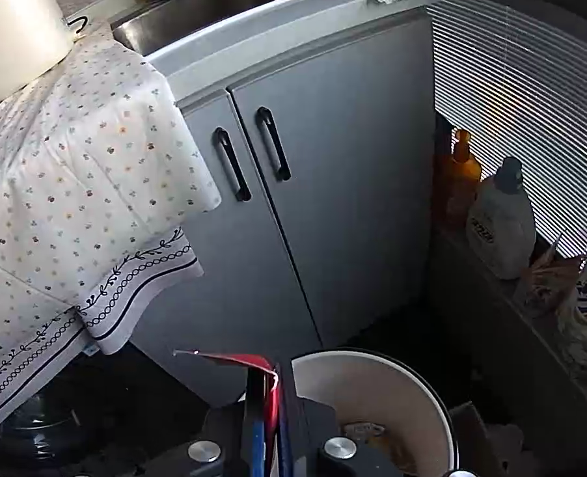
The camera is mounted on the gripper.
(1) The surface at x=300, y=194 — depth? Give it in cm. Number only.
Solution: 62.4
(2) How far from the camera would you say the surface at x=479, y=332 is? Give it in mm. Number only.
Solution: 881
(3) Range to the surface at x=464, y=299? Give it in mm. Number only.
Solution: 890
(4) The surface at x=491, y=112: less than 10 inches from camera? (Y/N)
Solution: N
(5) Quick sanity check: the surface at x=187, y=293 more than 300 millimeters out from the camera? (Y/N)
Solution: Y
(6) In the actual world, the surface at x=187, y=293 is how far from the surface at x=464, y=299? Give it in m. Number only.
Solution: 0.638
